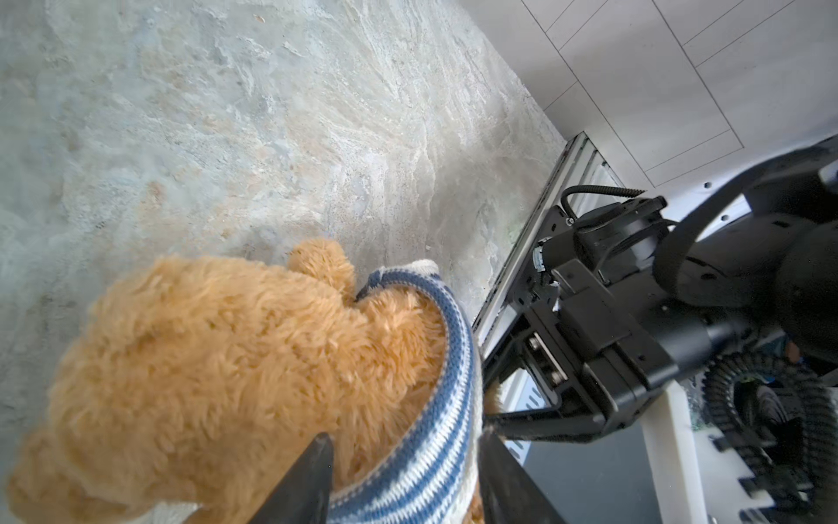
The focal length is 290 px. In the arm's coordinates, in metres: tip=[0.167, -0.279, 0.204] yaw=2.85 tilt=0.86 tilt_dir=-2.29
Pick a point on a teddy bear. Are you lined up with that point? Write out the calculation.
Teddy bear: at (225, 357)
Where the gripper would land if lowered vertically: (368, 432)
Gap right in the picture ≈ -0.056 m
Gap up in the picture ≈ 0.028 m
Picture right, in the arm's axes = (cos(yaw), sin(yaw)) = (cos(2.85), sin(2.85)) = (-0.958, 0.287)
Picture up, in the arm's axes = (-sin(yaw), cos(yaw)) = (-0.287, -0.958)
Move = gap right × picture right + gap up × picture up = -0.056 × (-0.958, 0.287) + 0.028 × (-0.287, -0.958) = (0.046, -0.043) m
New position = tip + move = (0.167, -0.279) + (0.046, -0.043) = (0.213, -0.322) m
Distance to move = √(0.046² + (-0.043)²) = 0.063 m
Lined up (within 0.02 m)? 0.063 ≥ 0.02, so no
